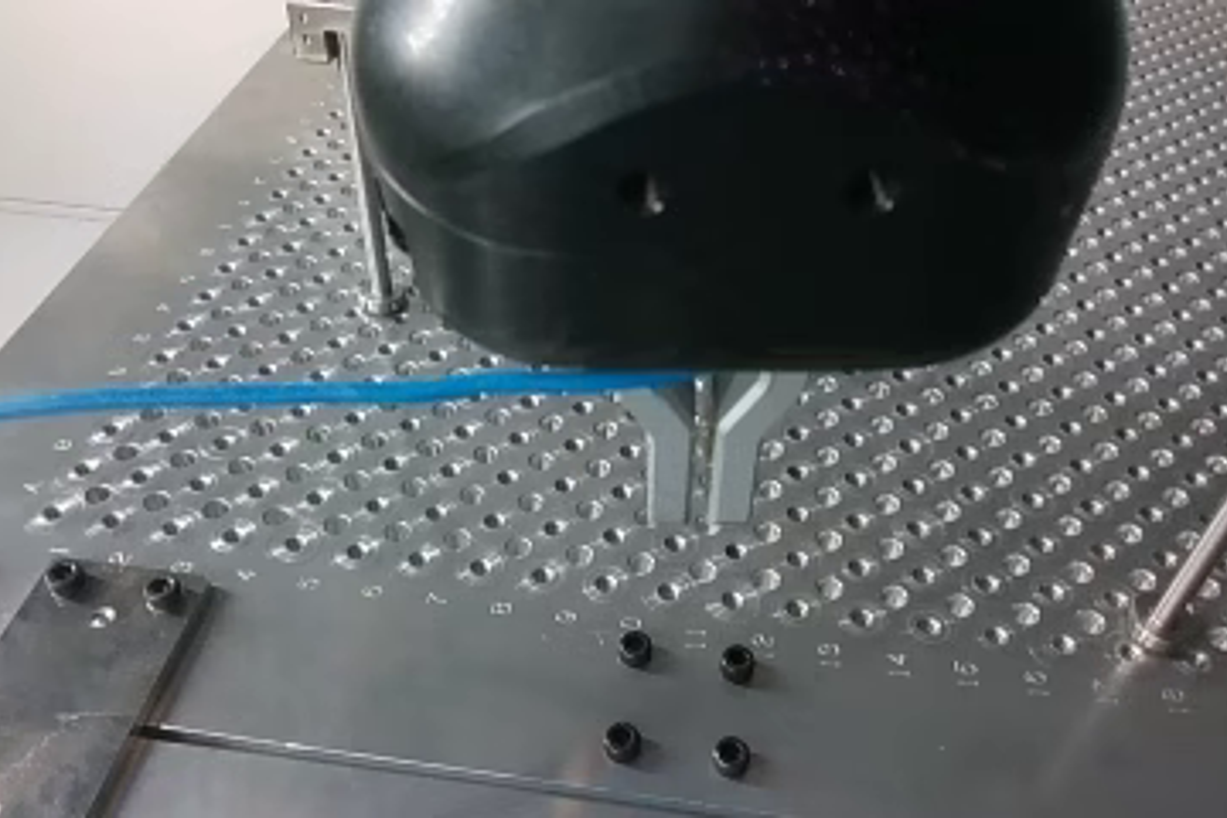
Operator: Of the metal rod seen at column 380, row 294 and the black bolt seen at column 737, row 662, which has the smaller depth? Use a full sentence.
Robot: In this photo, of the metal rod seen at column 380, row 294 and the black bolt seen at column 737, row 662, the one closer to the camera is the black bolt.
